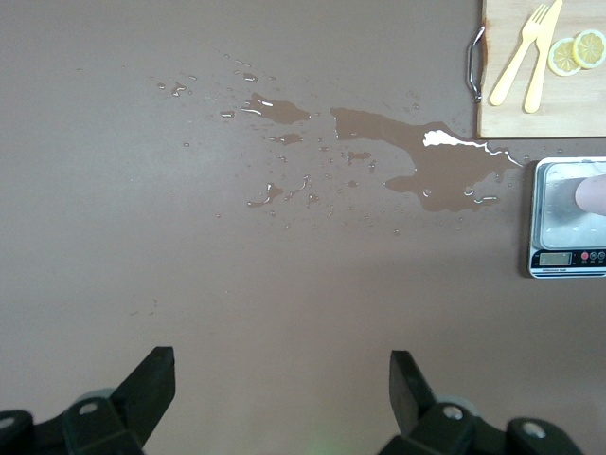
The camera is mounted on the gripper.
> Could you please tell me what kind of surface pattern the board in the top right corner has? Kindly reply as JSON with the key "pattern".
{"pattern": "wood grain"}
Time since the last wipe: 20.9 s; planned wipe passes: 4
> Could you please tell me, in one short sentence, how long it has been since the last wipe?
It has been 20.9 s since the last wipe.
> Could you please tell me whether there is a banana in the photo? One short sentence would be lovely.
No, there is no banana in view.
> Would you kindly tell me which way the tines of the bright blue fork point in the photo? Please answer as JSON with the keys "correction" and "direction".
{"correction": "the fork is pale yellow, not bright blue", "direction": "towards the top of the photo"}
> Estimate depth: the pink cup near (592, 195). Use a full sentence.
The pink cup near (592, 195) sits 55 cm from the camera.
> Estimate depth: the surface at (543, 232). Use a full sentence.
The range from the camera to the surface at (543, 232) is 60 cm.
